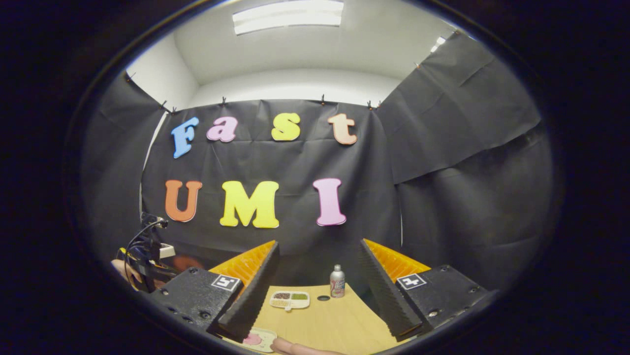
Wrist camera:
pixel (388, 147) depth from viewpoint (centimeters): 100.4
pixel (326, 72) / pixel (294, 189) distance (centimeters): 173.9
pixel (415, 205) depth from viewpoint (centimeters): 75.2
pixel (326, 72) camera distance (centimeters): 154.2
